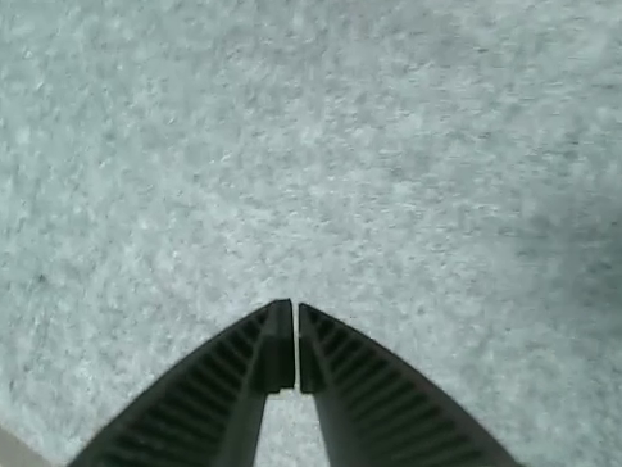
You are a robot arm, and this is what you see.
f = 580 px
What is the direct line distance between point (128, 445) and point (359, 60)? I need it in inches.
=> 8.4 inches
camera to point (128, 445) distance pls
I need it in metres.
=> 0.089 metres
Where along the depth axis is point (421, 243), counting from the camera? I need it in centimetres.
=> 24.8 centimetres
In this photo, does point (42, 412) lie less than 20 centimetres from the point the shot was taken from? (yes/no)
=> No
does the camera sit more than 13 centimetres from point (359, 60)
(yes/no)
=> Yes
